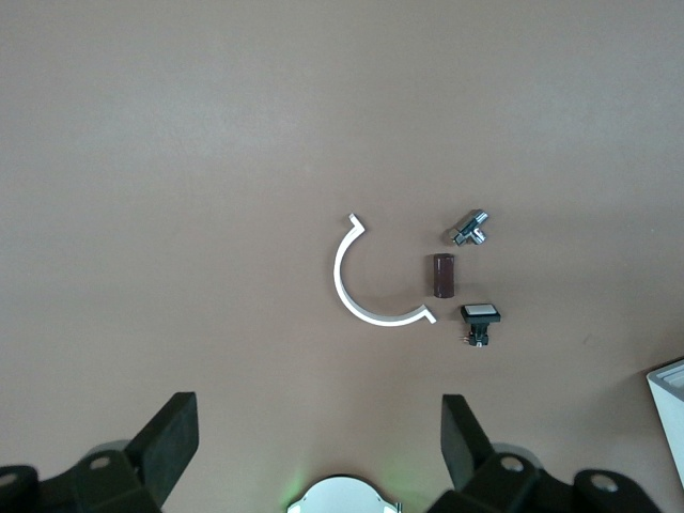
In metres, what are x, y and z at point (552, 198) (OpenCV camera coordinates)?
(0.296, -0.090, 0.590)

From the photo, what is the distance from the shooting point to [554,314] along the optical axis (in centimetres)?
62.9

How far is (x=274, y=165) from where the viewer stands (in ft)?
1.922

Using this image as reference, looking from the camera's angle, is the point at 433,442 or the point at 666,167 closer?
the point at 666,167

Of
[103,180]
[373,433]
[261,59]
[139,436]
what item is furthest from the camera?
[373,433]

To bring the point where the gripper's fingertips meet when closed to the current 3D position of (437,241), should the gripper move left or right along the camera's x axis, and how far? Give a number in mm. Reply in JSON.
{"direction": "right", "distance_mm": 145}

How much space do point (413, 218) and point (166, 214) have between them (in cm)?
36.0

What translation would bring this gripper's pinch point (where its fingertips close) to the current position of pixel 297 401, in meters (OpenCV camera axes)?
(-0.067, 0.165, 0.505)

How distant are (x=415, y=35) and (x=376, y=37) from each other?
0.167ft

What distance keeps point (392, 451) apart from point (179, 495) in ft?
1.246

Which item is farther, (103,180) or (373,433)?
(373,433)

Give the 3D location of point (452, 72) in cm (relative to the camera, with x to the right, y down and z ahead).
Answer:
(14.4, -25.5, 55.5)

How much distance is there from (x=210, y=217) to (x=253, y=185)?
81 mm

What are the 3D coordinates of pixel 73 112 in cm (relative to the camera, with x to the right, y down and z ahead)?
(-38.1, -20.8, 57.4)

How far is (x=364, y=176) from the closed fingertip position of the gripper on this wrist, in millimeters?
462

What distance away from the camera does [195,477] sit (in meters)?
0.705

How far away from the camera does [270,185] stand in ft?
1.944

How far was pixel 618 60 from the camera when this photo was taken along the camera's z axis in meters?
0.549

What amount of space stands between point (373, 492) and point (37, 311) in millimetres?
612

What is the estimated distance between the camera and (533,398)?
661 millimetres

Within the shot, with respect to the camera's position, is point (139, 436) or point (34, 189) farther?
point (34, 189)

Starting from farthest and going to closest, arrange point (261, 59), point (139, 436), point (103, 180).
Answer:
point (103, 180)
point (261, 59)
point (139, 436)

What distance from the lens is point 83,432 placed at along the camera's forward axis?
68.8 cm

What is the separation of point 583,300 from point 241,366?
538 millimetres

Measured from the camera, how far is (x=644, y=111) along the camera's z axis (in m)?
0.563

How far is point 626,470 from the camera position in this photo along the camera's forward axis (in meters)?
0.688

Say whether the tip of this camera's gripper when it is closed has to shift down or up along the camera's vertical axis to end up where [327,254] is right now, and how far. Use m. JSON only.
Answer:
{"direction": "up", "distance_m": 0.071}
